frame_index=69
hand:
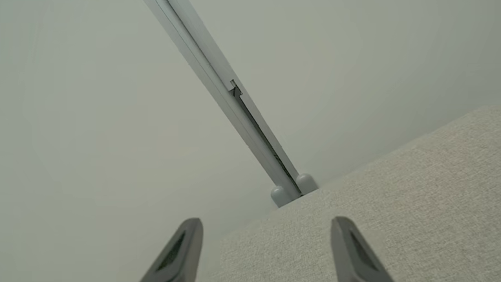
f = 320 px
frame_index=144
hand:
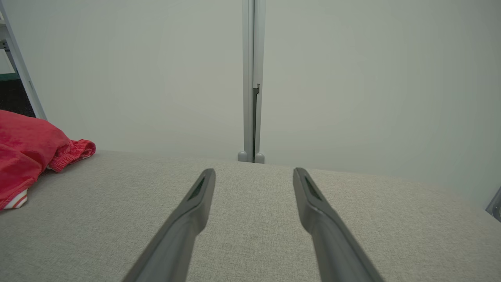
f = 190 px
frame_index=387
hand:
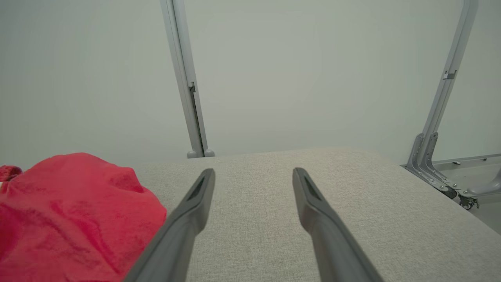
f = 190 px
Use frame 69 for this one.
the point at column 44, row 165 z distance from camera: 79.3 cm.
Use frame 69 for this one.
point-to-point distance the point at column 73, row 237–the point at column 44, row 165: 22.0 cm.
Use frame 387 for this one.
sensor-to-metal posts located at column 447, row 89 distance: 74.8 cm.
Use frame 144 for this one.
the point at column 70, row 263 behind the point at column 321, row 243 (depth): 13.2 cm.
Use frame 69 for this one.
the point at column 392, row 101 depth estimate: 68.1 cm.
